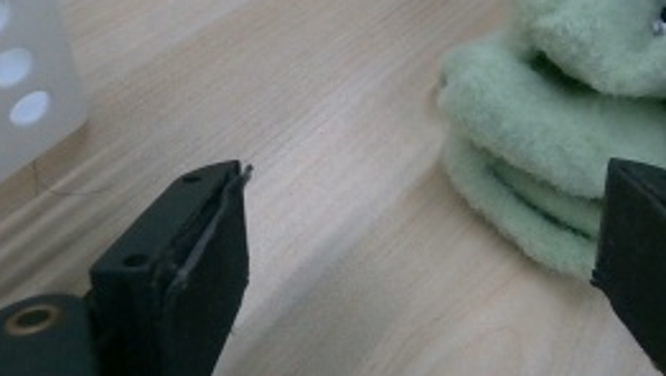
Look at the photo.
- 6 cm: is the point at (352, 306) farther than that from the camera?
= yes
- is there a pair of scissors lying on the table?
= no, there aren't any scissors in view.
- how far is the point at (606, 105) from the point at (90, 235) in real life
Use centimeters. Just the number.
= 13.0
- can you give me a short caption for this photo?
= a robot gripper's black jaws hover over a wooden surface near a fuzzy green object.
- is the camera less than 28 cm away from the point at (659, 41)
= yes
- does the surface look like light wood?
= yes, pale wood grain
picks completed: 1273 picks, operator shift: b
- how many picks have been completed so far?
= 1273 picks
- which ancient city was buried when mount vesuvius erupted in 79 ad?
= pompeii was buried by the eruption, along with nearby towns like herculaneum.
- Tell me the distance between the camera and the point at (606, 105). Use centimeters. Just the number.
= 12.8
